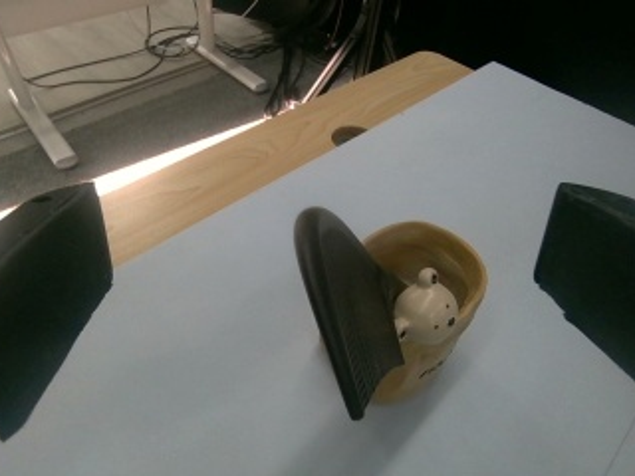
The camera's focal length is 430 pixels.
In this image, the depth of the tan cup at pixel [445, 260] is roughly 257 millimetres.
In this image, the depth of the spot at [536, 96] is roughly 522 millimetres.
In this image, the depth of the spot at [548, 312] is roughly 317 millimetres.
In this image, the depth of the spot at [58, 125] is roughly 1422 millimetres.
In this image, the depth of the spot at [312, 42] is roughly 1794 millimetres.
